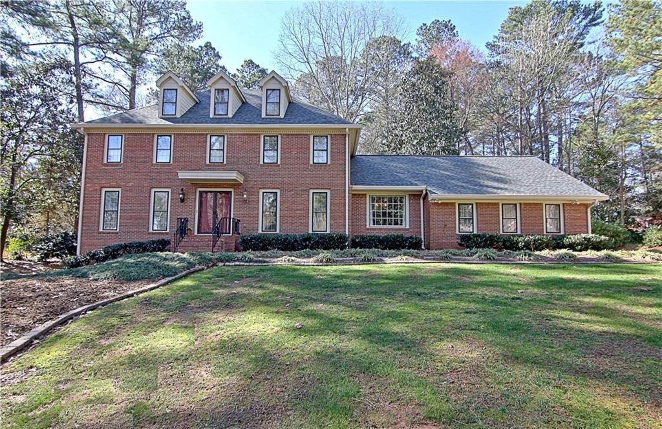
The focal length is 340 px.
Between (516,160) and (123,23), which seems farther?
(123,23)

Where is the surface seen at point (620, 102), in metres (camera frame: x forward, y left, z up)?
(19.19, -16.25, 6.28)

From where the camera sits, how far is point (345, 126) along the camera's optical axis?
548 inches

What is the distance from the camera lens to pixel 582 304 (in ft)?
16.1

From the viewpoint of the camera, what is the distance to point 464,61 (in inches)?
1050

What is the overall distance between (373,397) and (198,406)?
4.45ft

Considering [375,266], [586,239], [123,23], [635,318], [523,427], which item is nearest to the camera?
[523,427]

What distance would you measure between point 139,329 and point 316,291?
8.70ft

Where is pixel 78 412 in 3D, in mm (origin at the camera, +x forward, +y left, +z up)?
(2627, 1941, -1521)

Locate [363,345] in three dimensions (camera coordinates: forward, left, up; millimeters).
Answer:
(3541, -338, -1360)

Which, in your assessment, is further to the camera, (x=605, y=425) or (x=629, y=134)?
(x=629, y=134)

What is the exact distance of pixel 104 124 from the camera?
1405cm

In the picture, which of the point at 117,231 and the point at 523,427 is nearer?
the point at 523,427

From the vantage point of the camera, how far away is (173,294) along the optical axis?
5.86 metres

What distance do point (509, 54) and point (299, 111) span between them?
18775 mm

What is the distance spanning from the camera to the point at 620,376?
2881 millimetres

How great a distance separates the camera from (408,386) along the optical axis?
9.09ft

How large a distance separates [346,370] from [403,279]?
12.7 ft

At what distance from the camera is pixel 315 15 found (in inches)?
982

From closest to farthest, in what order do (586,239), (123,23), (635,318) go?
(635,318) → (586,239) → (123,23)

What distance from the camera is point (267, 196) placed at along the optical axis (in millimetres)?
14273

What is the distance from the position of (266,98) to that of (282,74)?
13.3m

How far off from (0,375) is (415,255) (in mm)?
9287
